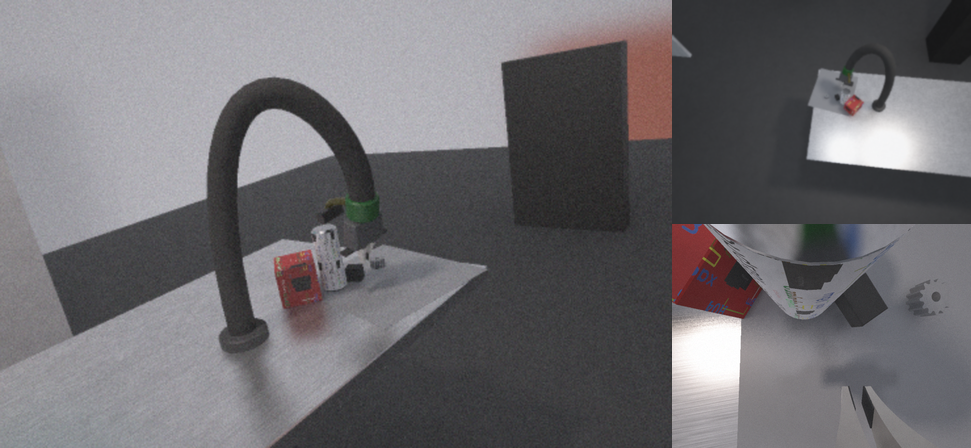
The photo places the can @ (x=807, y=258) at a depth of 1.0 inches.
The range from the camera to the gear @ (x=924, y=300) is 5.9 inches.
The block @ (x=860, y=302) is at a depth of 5.1 inches.
The distance of the can @ (x=807, y=258) from the gear @ (x=924, y=300) is about 6.2 inches.
Along the camera's viewing axis, the spot at (x=704, y=371) is 5.8 inches out.
The spot at (x=930, y=380) and the block @ (x=860, y=302) sit about 4.8 inches from each other.
